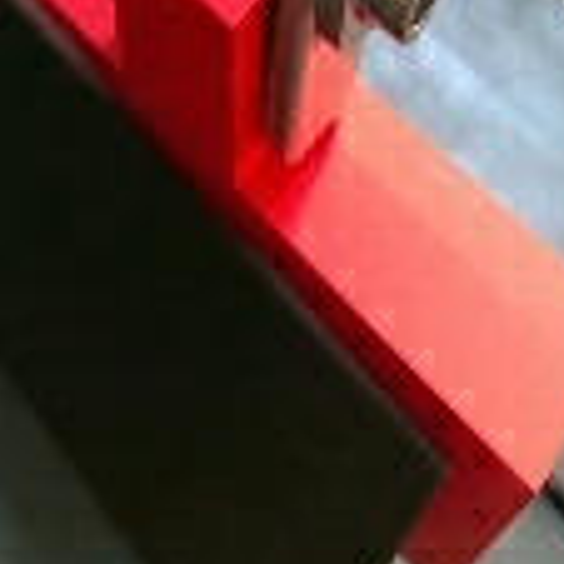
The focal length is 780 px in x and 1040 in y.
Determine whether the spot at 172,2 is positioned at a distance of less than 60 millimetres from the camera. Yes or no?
no
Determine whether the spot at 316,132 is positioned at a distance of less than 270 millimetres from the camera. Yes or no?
yes
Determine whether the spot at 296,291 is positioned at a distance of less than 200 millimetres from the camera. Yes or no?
yes
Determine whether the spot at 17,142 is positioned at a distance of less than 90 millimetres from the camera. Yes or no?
no
